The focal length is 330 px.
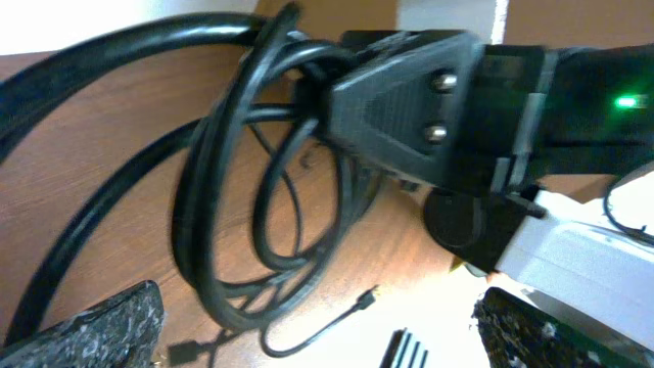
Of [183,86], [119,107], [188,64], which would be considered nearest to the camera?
[119,107]

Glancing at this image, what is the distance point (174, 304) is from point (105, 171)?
220 mm

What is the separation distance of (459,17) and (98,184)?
0.492m

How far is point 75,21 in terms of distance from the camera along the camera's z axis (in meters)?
0.543

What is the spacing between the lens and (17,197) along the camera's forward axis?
39.7 centimetres

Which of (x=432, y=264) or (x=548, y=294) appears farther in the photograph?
(x=432, y=264)

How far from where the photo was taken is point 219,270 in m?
0.476

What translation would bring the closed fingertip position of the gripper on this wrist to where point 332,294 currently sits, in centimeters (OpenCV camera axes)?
(0.9, 15.1, 46.0)

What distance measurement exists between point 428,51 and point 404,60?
0.045 ft

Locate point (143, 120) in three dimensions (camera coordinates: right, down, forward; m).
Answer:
(-0.315, -0.110, 0.564)

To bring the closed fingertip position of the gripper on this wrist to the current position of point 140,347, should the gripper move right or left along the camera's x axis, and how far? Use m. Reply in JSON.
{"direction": "left", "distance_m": 0.046}

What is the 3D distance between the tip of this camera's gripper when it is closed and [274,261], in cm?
2.5

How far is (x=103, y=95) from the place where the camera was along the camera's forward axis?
55.0 centimetres

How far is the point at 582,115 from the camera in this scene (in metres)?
0.180

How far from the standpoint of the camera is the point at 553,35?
58.7cm

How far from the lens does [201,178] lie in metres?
0.073

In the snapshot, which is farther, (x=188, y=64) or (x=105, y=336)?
(x=188, y=64)

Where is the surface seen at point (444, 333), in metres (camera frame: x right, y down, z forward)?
(0.225, 0.289, 0.639)

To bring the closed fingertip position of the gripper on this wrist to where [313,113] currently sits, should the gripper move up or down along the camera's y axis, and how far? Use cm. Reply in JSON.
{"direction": "up", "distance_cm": 5.6}

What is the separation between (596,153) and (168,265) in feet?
1.522

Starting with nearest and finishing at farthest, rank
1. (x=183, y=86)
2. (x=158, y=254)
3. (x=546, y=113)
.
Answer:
(x=546, y=113)
(x=158, y=254)
(x=183, y=86)

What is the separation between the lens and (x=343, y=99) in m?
0.102

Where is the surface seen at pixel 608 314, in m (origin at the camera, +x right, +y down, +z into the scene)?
(0.172, 0.079, 0.201)

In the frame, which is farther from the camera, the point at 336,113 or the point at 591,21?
the point at 591,21

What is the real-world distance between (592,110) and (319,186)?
55.1 cm

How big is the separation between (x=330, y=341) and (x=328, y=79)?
482 mm

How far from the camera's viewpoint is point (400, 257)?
0.702m
